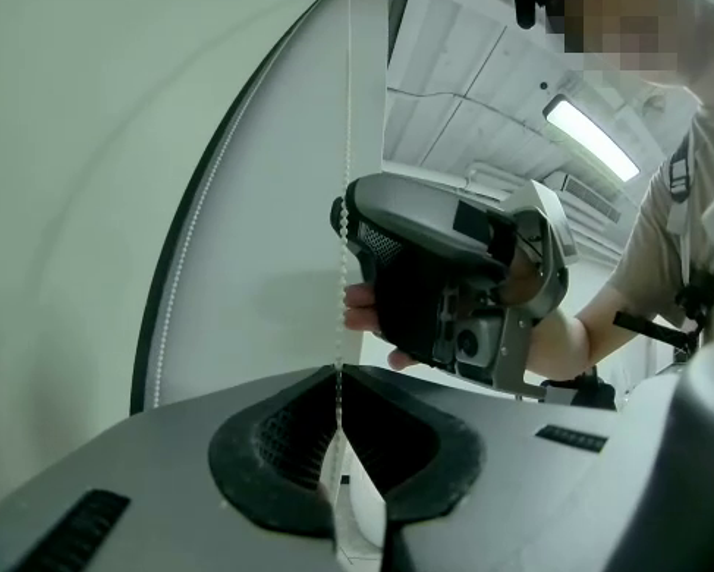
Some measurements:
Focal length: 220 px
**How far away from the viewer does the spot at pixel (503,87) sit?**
Approximately 100.9 centimetres

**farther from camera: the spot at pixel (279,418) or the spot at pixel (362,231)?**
The spot at pixel (362,231)

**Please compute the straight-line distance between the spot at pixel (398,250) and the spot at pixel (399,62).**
Approximately 164.0 centimetres

